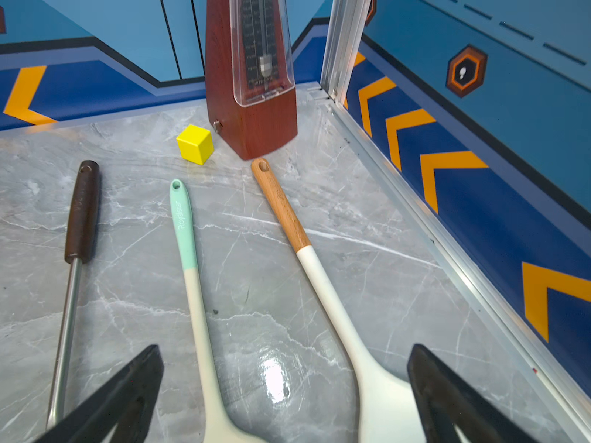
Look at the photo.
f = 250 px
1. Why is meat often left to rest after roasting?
Resting helps the meat keep its juices when it is cut.
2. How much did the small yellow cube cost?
Can't tell from the photo
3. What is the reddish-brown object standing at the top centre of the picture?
It is a metronome with a clear front cover.
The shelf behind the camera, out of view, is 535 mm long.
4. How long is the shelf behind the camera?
535 mm
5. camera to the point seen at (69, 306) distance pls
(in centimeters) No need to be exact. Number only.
19
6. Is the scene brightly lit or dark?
Brightly lit
